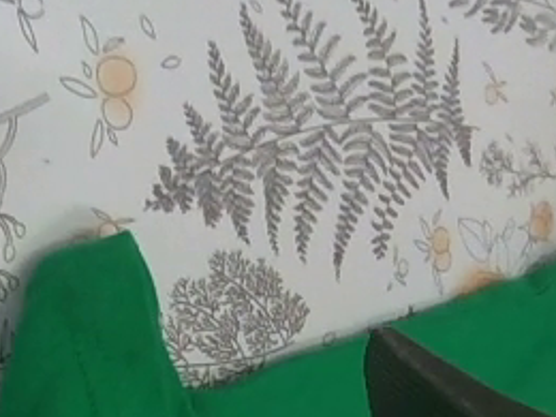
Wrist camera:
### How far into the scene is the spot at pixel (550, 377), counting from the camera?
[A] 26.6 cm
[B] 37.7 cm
B

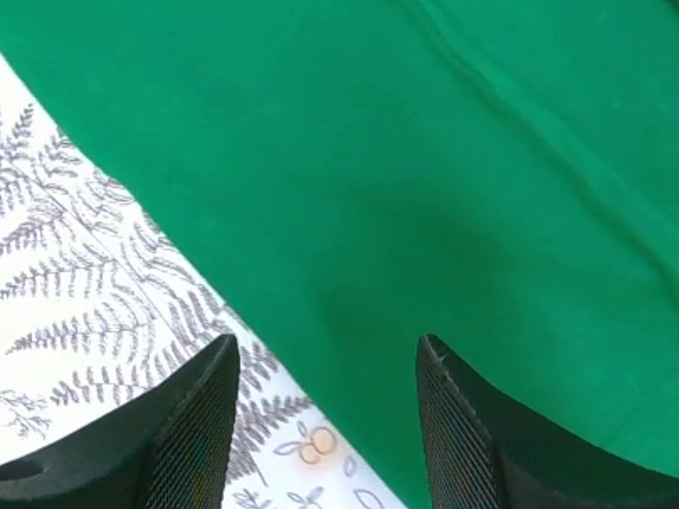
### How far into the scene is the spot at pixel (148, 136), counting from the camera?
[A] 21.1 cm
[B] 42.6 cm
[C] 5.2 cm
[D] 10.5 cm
A

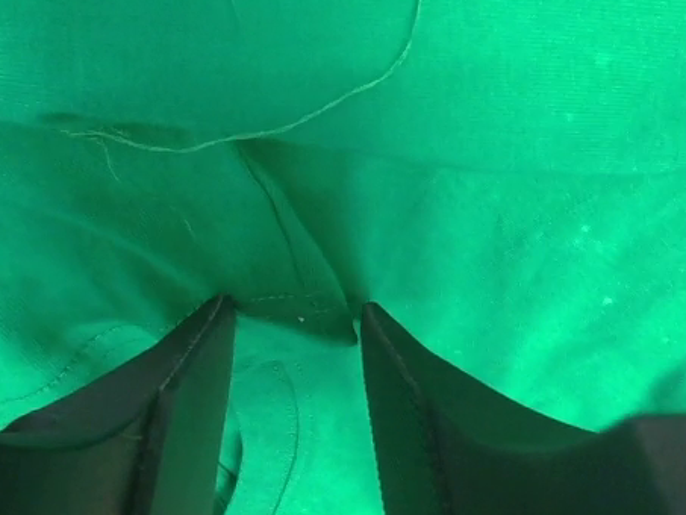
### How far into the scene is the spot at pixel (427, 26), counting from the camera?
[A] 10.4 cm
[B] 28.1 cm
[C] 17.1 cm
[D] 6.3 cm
A

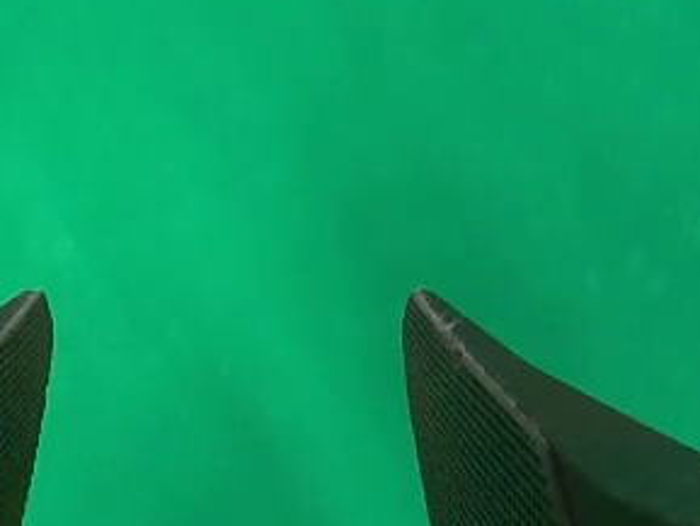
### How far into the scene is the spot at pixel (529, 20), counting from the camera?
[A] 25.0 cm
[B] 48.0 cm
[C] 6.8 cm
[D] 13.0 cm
A

